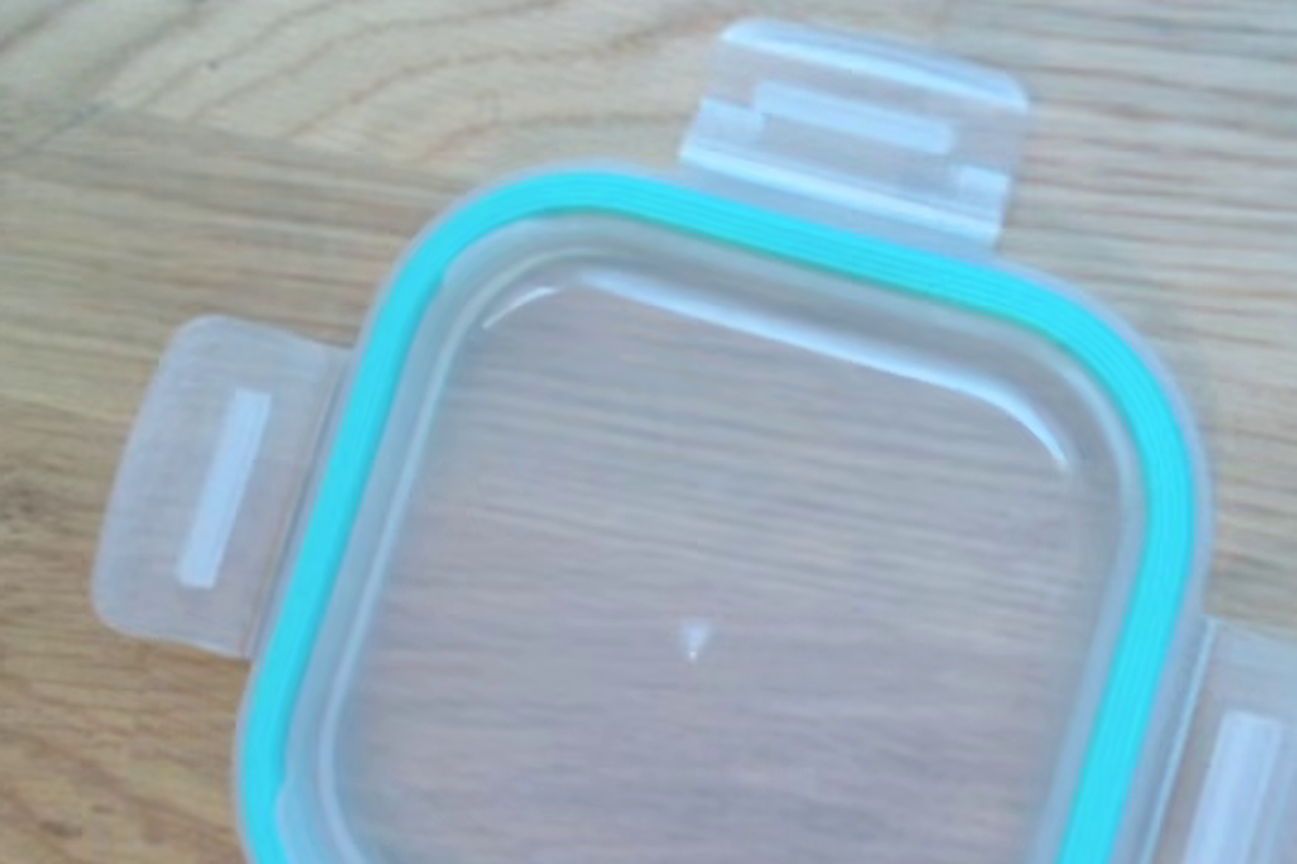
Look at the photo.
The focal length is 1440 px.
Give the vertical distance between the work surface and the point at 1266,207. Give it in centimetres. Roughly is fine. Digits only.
0
